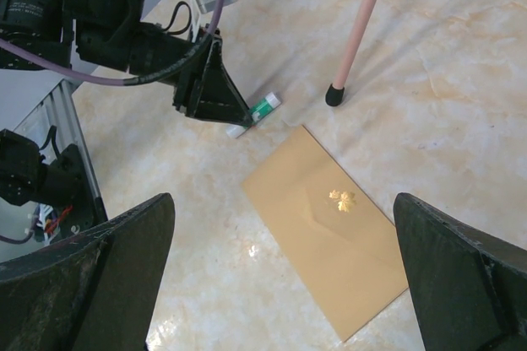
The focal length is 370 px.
Could you work out how far sideways the hand must move to line up with the brown envelope seen at <337, 243>? -> Right: 4.9 centimetres.
Need to know: does aligning with the glue stick seen at <270, 102> require a leftward move of the jaws? -> Yes.
Along the tool's pointing axis, how far past the tip is the brown envelope seen at <337, 243>? -> 9.1 centimetres.
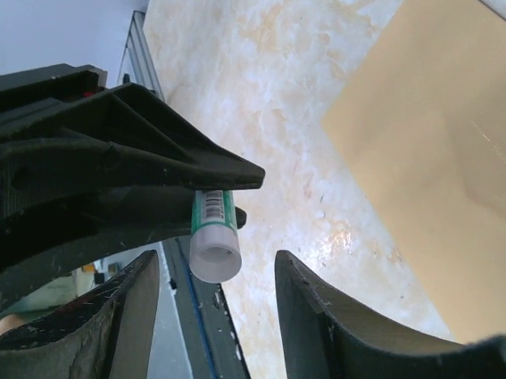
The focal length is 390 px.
Could you work out how far sideways the hand must move to line up with the brown envelope seen at <493, 221>? -> Right: 12.5 centimetres.
Along the tool's pointing axis, how far past the tip is the brown envelope seen at <493, 221>? -> 2.5 centimetres.
